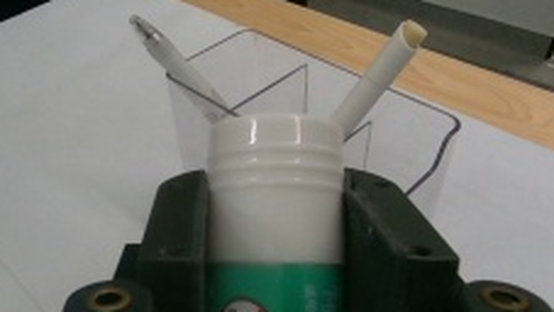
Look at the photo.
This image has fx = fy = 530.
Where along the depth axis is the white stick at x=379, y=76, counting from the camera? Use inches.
About 9.6 in.
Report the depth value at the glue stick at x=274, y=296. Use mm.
Close to 86 mm.
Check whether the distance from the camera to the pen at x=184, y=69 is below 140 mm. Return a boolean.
false
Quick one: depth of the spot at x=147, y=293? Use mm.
Depth: 71 mm.
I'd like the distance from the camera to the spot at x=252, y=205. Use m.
0.090 m.
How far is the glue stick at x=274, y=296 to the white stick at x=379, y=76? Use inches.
The distance is about 6.8 in.
